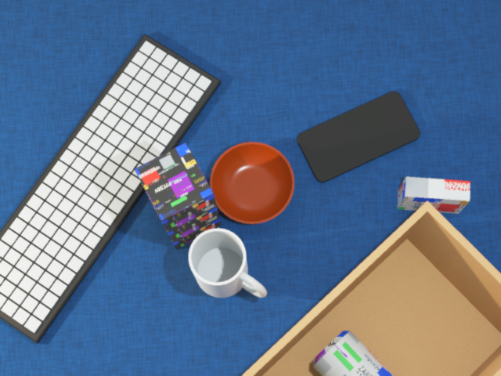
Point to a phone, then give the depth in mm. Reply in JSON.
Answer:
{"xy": [358, 136], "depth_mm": 1294}

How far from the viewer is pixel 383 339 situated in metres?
1.230

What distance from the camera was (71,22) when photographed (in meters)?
1.353

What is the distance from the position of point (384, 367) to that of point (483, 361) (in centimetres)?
14.1

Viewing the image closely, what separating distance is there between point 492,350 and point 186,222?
0.433 metres

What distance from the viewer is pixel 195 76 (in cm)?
131.1

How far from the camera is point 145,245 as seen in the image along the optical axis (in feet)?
4.167

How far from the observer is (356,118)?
130.0 centimetres

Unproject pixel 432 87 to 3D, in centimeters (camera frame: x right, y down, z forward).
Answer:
(25.5, -14.1, 131.8)

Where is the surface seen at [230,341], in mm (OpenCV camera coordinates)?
(-26, 201, 1236)

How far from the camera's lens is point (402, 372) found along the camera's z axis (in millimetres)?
1220

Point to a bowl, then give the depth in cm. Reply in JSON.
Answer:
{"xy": [252, 182], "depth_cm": 128.5}

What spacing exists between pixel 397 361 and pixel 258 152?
33.3 cm

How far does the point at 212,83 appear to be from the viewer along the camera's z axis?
1311 mm

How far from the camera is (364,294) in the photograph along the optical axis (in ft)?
4.086

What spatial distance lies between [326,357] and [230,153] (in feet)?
0.995

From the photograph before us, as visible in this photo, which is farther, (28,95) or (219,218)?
(28,95)

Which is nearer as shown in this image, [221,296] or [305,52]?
[221,296]
